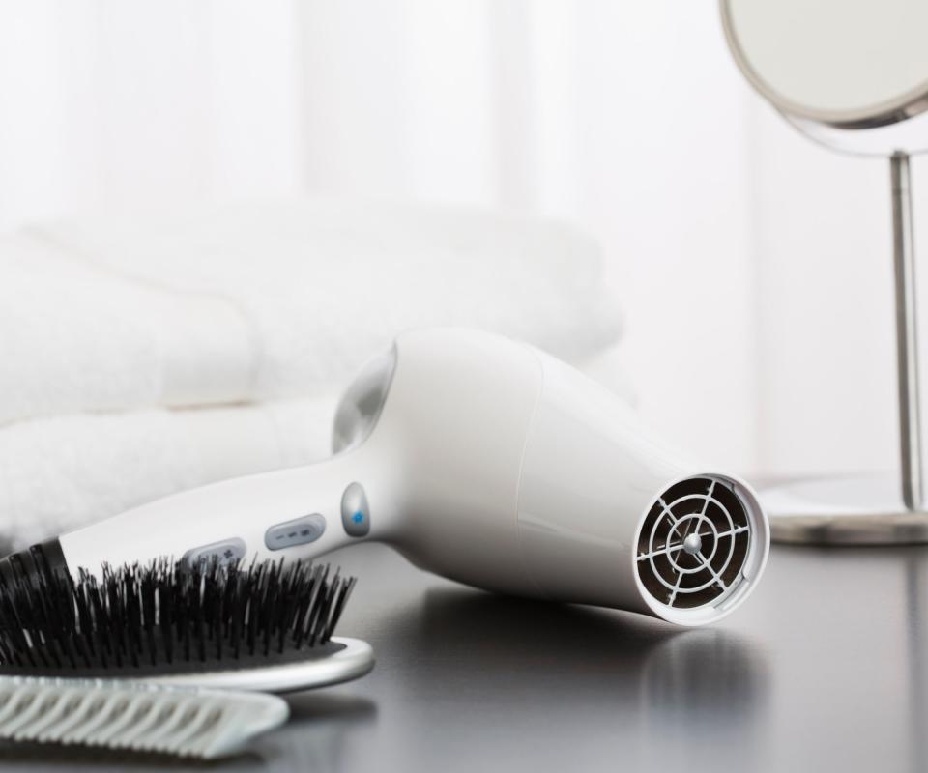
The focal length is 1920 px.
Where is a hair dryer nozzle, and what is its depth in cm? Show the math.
Position in the image: (701, 548)
Edge pixels: (666, 619), (734, 480)
Size in the image = √((734 − 666)² + (619 − 480)²) = 155 px
Real size ≈ 4.8 cm
Depth = focal length × real size / size in the image = 1920 × 4.8 / 155 = 59.5 cm
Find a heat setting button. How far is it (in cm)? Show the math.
Position in the image: (295, 531)
Edge pixels: (264, 542), (325, 522)
Size in the image = √((325 − 264)² + (542 − 522)²) = 64 px
Real size ≈ 2.1 cm
Depth = focal length × real size / size in the image = 1920 × 2.1 / 64 = 63.0 cm
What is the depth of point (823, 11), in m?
0.778
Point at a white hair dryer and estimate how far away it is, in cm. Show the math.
Position in the image: (476, 491)
Edge pixels: (6, 560), (754, 497)
Size in the image = √((754 − 6)² + (560 − 497)²) = 751 px
Real size ≈ 24.1 cm
Depth = focal length × real size / size in the image = 1920 × 24.1 / 751 = 61.6 cm
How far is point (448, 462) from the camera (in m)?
0.631
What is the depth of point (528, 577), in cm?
61.5
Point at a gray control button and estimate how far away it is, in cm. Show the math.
Position in the image: (217, 552)
Edge pixels: (182, 558), (245, 547)
Size in the image = √((245 − 182)² + (558 − 547)²) = 64 px
Real size ≈ 2.1 cm
Depth = focal length × real size / size in the image = 1920 × 2.1 / 64 = 63.0 cm
